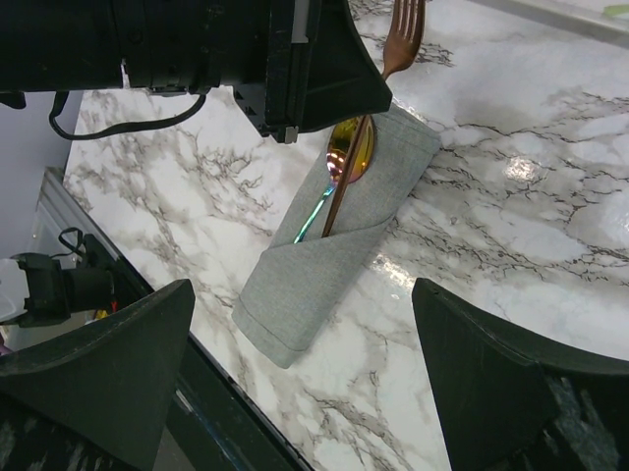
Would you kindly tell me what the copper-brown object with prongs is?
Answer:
It is a fork.
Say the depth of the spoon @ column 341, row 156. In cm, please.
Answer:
~31.0cm
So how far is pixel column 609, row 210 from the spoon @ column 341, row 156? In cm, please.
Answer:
~18.5cm
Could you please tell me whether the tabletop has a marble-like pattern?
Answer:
Yes, the tabletop has a white marble-like pattern with grey veins.
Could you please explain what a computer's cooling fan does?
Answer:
It moves air through the computer to carry heat away from its parts.
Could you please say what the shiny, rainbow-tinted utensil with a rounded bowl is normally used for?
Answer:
It is normally used for scooping, stirring or eating food.
